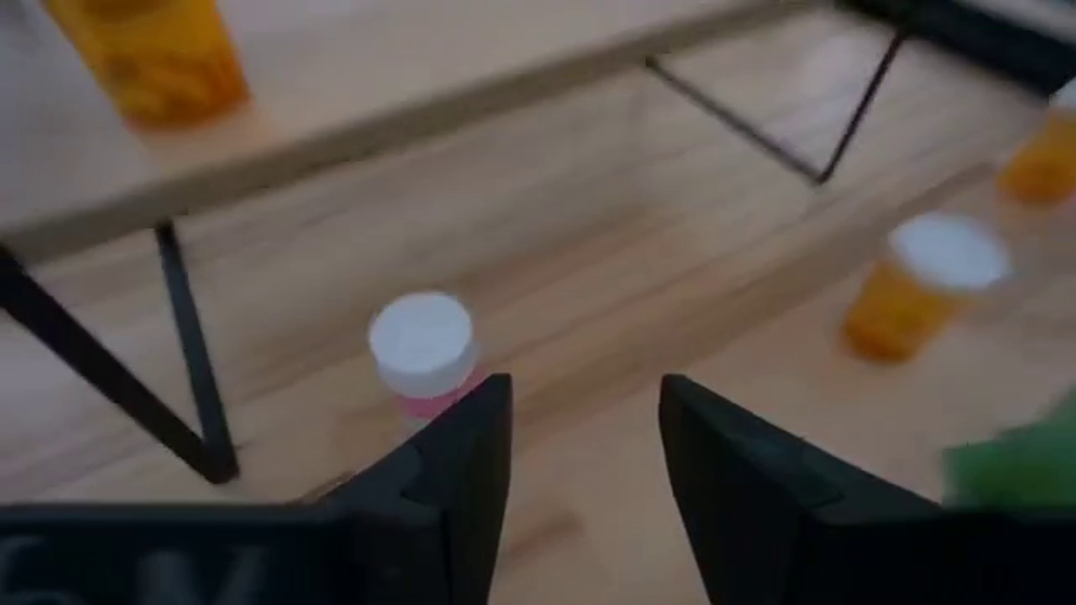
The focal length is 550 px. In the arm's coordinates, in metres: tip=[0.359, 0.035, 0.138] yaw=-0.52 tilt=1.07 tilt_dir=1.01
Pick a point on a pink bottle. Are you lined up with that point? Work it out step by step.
Pink bottle: pixel (426, 357)
Where the gripper would land if lowered vertically: (541, 593)
Offset right in the image: about -0.047 m
Offset up in the image: about 0.060 m
Image right, in the arm's axes = (cos(yaw), sin(yaw)) = (cos(-0.52), sin(-0.52)) = (0.868, -0.497)
Image up, in the arm's axes = (-sin(yaw), cos(yaw)) = (0.497, 0.868)
Move = offset right * image right + offset up * image up = -0.047 * (0.868, -0.497) + 0.060 * (0.497, 0.868) = (-0.011, 0.075) m
New position = tip + move = (0.359, 0.035) + (-0.011, 0.075) = (0.348, 0.110) m
Distance to move = sqrt((-0.011)^2 + 0.075^2) = 0.076 m
Lined up (within 0.02 m)? 0.076 >= 0.02, so no
